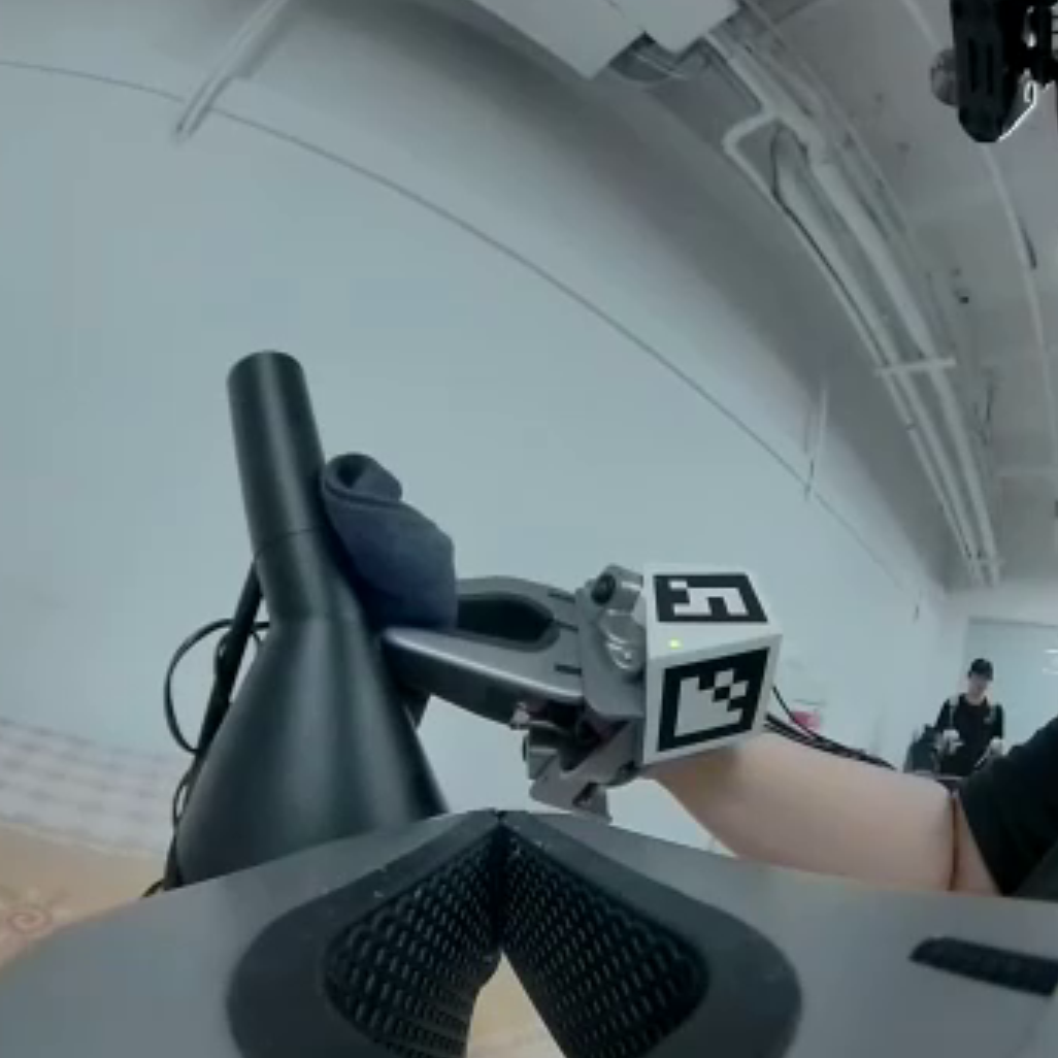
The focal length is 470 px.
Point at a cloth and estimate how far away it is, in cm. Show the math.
Position in the image: (397, 552)
Opposite edges: (361, 457), (428, 627)
Size in pixels = √((428 - 361)² + (627 - 457)²) = 183 px
Actual size ≈ 8.6 cm
Distance from the camera = focal length · actual size / size in pixels = 470 · 8.6 / 183 = 22.1 cm
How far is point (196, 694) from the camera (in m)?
0.820
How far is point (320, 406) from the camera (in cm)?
95.3
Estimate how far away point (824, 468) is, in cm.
210.5
